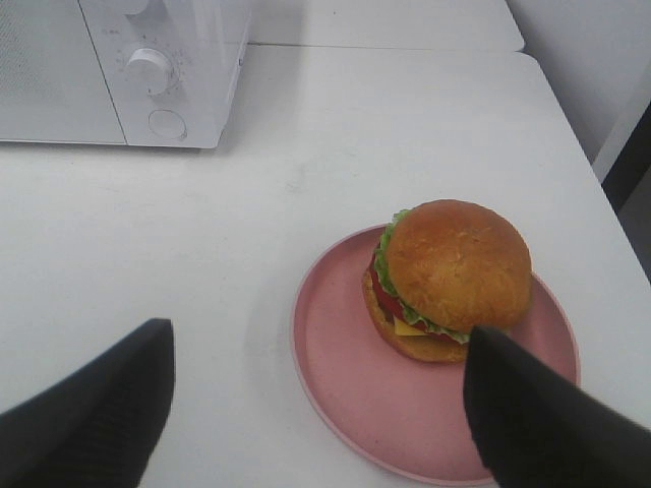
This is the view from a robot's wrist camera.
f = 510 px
1. If the items were listed from top to bottom as they appear in the image, would the round button at (x=166, y=124) come after the burger?
no
2. Would pushing the burger to the left, as seen from the camera, move it toward the round button at (x=166, y=124)?
yes
3. Would someone be mistaken to describe the round button at (x=166, y=124) as bigger than the burger?
yes
4. If the robot clears objects from right to left in the image, which does it pick first, the round button at (x=166, y=124) or the burger?
the burger
5. If the length of the round button at (x=166, y=124) is found by multiplying the length of the burger by some factor, would a factor bigger than 1 be wrong?
yes
6. If the burger were picked up and set down right beside the round button at (x=166, y=124), would it have moved mostly away from the camera or toward the camera?
away from the camera
